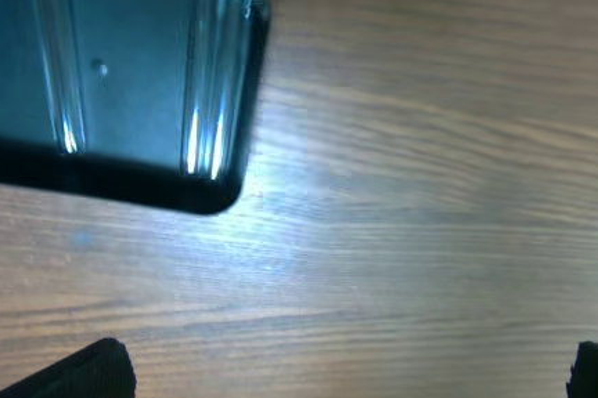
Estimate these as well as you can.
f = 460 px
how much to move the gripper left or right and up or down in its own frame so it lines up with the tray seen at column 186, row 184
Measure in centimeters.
You'd move 10.8 centimeters left and 3.7 centimeters down.

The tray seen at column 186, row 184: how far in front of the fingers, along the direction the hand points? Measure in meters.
0.192 meters along the approach axis.

